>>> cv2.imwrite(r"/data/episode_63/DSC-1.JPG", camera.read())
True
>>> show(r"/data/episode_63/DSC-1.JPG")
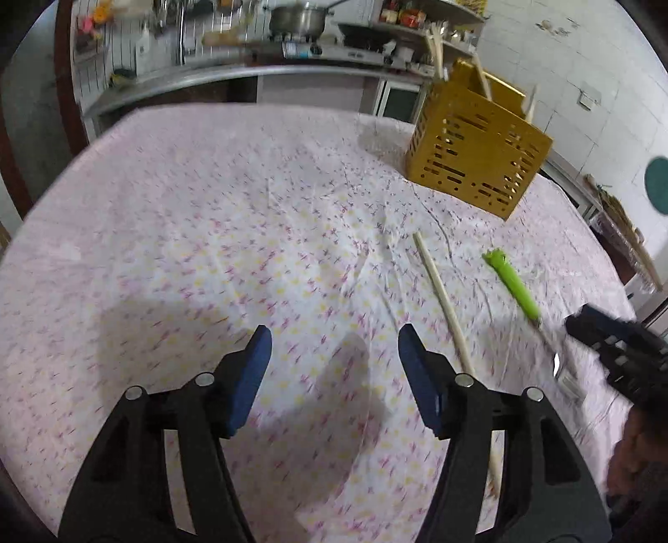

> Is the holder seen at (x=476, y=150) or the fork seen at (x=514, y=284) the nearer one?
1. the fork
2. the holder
1
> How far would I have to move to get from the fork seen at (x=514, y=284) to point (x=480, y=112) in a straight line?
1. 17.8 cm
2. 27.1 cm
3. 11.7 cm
1
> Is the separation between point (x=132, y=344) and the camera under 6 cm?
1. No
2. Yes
1
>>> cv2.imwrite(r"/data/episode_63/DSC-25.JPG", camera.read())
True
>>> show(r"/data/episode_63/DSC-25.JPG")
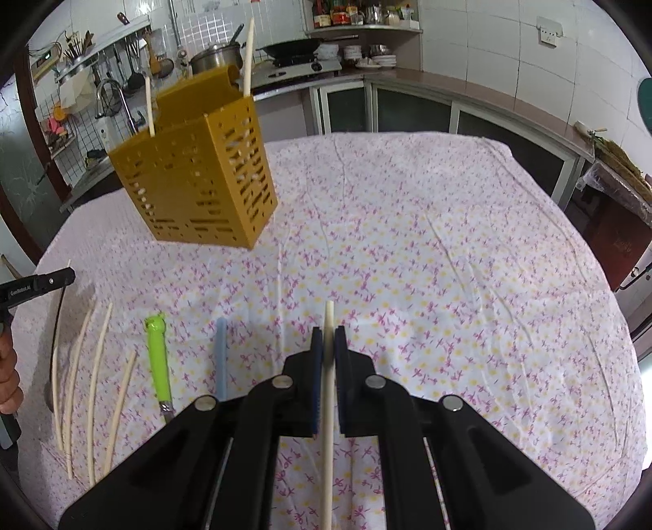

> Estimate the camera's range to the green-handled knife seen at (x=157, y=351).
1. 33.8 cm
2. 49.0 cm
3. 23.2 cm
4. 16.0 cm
4
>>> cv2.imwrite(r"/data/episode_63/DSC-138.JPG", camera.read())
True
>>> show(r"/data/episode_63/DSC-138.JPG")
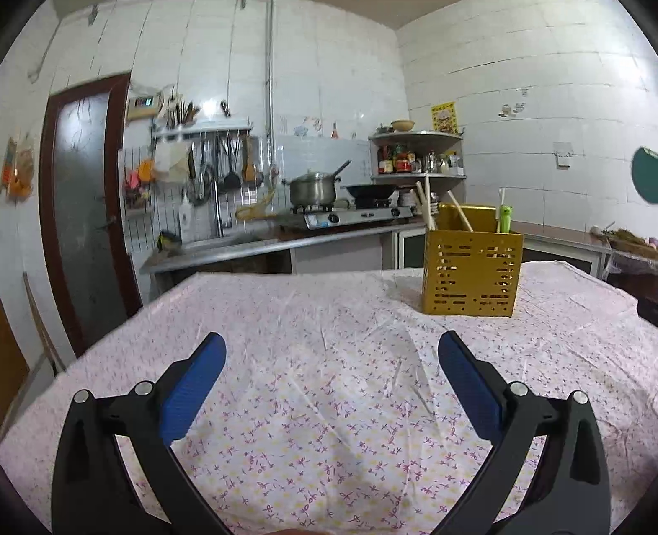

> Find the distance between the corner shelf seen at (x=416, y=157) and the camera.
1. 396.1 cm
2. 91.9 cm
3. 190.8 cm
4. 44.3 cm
3
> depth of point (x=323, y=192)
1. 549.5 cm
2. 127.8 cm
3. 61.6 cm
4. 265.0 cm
2
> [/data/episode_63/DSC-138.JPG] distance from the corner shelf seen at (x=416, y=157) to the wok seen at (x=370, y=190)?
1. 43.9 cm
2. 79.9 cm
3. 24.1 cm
2
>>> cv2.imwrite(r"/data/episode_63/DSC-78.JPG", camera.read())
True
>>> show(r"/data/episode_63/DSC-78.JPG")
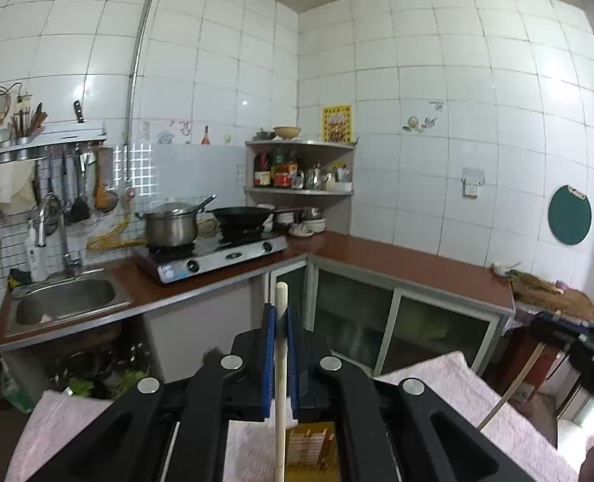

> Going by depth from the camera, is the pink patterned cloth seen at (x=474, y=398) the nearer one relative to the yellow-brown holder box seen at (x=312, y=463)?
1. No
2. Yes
1
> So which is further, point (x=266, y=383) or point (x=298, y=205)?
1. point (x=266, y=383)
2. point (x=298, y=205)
2
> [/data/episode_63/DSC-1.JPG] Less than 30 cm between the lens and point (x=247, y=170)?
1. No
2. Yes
2
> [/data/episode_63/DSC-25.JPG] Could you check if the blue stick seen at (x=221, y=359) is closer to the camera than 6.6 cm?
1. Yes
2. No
2
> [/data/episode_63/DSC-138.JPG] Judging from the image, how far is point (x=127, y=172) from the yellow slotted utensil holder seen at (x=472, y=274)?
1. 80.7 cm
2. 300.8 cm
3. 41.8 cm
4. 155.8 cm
4
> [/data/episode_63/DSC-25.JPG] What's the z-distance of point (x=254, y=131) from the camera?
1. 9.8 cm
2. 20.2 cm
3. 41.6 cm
2
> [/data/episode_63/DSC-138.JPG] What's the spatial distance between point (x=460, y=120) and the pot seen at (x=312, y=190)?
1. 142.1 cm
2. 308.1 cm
1
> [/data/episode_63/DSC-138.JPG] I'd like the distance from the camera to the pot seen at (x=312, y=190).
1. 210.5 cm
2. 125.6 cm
2
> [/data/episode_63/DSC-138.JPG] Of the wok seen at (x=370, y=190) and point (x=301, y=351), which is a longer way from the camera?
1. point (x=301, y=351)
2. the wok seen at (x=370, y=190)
2
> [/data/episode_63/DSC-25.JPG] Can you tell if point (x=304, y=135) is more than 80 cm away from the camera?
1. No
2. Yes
2
